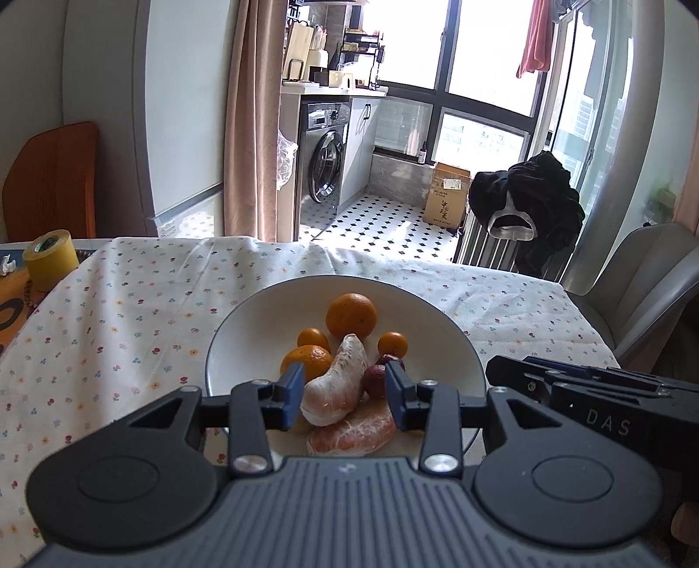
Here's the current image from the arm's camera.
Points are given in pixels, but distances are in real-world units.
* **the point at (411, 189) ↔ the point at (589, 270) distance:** 186.4cm.
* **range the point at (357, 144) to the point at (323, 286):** 212.6cm.
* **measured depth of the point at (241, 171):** 105.1cm.
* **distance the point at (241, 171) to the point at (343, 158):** 106.9cm.
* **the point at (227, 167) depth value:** 101.0cm.
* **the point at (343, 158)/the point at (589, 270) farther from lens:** The point at (343, 158).
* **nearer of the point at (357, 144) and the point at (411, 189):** The point at (357, 144).
